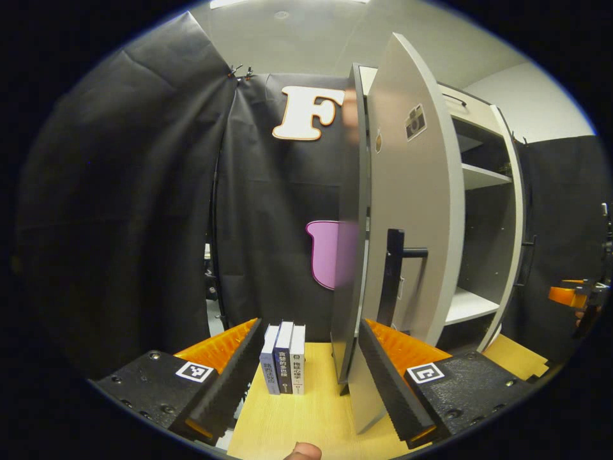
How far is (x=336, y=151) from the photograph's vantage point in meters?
0.663

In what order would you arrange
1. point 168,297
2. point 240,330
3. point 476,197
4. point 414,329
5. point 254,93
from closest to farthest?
point 240,330 → point 414,329 → point 168,297 → point 476,197 → point 254,93

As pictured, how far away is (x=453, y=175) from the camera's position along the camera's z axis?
117 millimetres

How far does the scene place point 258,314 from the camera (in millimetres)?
712

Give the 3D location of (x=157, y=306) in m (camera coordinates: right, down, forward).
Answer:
(-0.435, 0.247, 0.435)

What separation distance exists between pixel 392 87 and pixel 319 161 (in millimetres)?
482

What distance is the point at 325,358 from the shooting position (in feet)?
2.136

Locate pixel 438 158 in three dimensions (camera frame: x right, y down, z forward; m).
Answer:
(0.104, -0.065, 0.129)

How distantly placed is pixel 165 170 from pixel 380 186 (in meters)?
0.508

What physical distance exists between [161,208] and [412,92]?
0.578m

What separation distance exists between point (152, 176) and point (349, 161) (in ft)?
1.613

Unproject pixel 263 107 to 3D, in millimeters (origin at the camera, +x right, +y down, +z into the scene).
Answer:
(-172, -538, 647)

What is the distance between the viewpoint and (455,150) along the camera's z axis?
115 millimetres

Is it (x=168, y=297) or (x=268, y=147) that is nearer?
(x=168, y=297)

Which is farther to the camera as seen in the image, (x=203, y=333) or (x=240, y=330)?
(x=203, y=333)

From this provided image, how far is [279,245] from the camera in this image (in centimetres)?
70.9

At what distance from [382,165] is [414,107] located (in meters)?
0.133

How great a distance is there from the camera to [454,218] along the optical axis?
0.389ft

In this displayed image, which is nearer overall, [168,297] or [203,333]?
[168,297]

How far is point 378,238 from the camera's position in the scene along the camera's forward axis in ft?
1.005

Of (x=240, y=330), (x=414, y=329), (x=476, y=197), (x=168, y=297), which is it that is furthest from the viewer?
(x=476, y=197)

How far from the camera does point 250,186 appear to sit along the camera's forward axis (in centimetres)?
67.3

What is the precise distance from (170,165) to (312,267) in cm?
59.1
